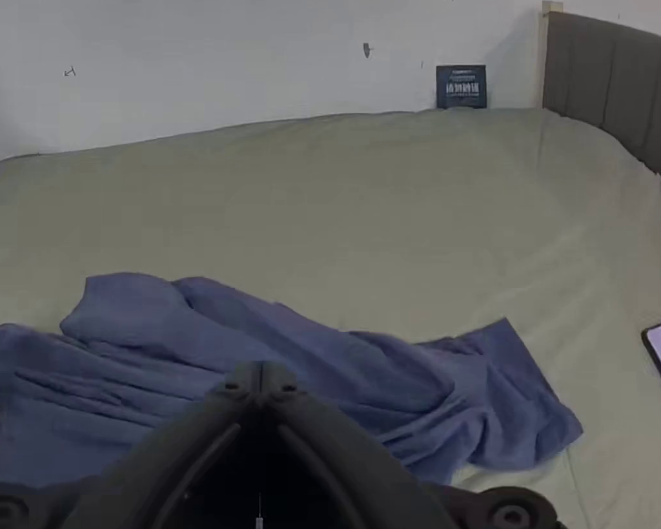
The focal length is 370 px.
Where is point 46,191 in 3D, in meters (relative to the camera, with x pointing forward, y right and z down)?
(0.722, -0.712, -0.164)

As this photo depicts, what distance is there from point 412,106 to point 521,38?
0.46m

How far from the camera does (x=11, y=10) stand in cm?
68.5

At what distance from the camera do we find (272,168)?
73.9 centimetres

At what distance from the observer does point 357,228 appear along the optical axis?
56.1 cm

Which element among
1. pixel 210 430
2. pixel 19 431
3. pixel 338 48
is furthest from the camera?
pixel 338 48

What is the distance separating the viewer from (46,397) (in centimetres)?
30.3

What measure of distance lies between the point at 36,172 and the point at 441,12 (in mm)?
1333

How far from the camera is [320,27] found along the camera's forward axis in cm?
90.4

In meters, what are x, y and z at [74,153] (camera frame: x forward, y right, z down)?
(0.946, -0.822, -0.341)

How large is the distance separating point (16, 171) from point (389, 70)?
1251 mm

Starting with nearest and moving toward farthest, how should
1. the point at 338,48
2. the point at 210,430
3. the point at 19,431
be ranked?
the point at 210,430, the point at 19,431, the point at 338,48

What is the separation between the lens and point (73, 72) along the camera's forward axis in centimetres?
88.1

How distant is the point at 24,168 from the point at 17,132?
29.8 cm

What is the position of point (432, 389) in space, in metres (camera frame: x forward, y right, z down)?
(0.301, 0.089, 0.107)

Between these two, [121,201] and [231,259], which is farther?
[121,201]

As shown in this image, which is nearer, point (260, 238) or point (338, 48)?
point (260, 238)

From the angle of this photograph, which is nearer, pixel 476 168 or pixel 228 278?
pixel 228 278

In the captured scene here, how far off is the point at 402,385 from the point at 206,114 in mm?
1030

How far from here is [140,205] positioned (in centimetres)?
64.5

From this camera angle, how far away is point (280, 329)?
0.37m

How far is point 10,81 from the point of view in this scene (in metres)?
0.85

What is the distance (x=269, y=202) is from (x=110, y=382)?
40.3 centimetres
